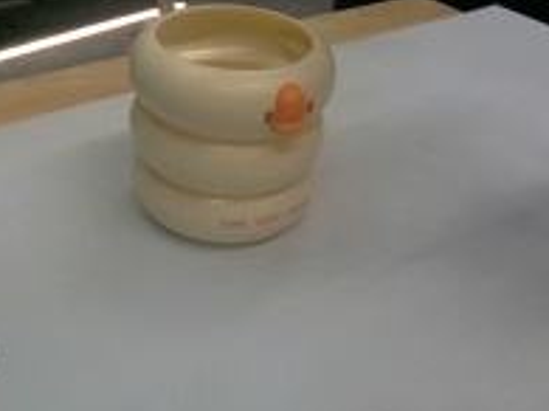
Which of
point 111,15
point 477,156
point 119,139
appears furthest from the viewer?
point 111,15

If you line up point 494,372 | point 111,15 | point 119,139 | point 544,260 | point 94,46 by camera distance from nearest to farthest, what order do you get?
point 494,372 → point 544,260 → point 119,139 → point 94,46 → point 111,15

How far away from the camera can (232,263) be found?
31.7 centimetres

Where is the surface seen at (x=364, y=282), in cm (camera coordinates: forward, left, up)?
(31.7, -4.5, -4.0)

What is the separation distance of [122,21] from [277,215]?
73.95 inches

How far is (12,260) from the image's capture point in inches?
11.76

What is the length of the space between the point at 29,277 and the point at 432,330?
0.645 feet

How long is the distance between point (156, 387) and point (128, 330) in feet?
0.11

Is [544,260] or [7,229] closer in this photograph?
[7,229]

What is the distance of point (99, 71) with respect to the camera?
510 millimetres

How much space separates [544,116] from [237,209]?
0.960 ft

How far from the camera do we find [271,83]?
272 millimetres

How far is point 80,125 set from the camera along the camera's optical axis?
0.41 meters

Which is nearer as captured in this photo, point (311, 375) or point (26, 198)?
point (311, 375)

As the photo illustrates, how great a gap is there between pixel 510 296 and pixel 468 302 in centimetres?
2.4

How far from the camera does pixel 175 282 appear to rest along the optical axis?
0.988 ft

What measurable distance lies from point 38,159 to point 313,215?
0.17 meters

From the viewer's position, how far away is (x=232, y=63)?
35.1cm

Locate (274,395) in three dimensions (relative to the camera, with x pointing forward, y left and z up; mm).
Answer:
(256, 1, -80)

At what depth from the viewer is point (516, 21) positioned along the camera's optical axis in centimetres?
64.1

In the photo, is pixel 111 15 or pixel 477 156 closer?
pixel 477 156

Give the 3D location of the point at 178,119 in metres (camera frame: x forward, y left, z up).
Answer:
(0.279, 0.044, 0.039)

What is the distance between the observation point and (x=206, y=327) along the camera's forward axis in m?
0.28
